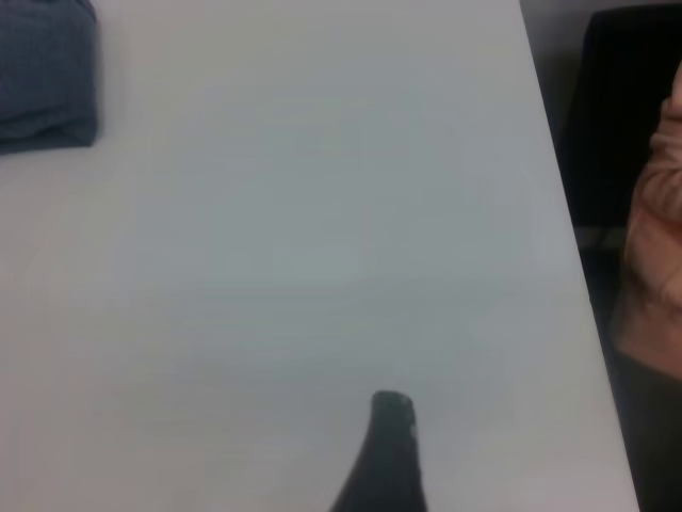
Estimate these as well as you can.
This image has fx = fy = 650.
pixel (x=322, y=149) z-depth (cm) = 53.2
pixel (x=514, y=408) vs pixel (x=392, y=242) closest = pixel (x=514, y=408)
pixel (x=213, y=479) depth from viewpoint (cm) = 39.1
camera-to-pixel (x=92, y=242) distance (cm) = 48.8
